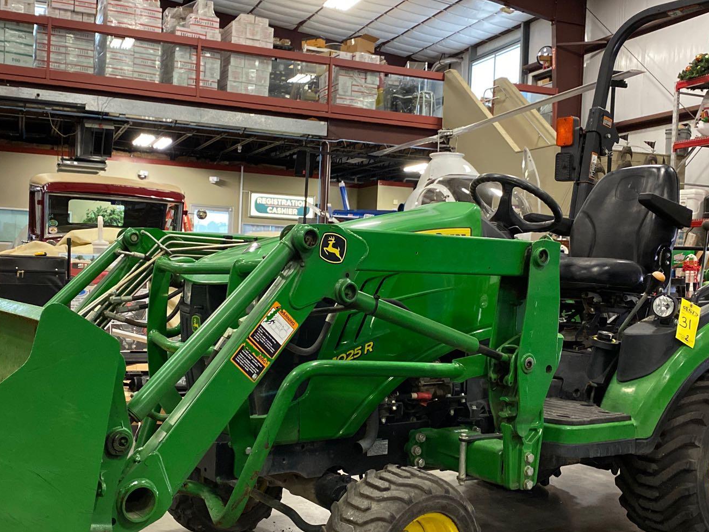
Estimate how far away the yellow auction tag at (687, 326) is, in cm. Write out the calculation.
Opposite edges: (691, 301), (684, 345)
Actual size: about 16.0 cm
Apparent size = sqrt((691 - 684)^2 + (345 - 301)^2) = 45 px
Focal length: about 810 px
Distance from the camera = focal length * actual size / apparent size = 810 * 16.0 / 45 = 288.0 cm
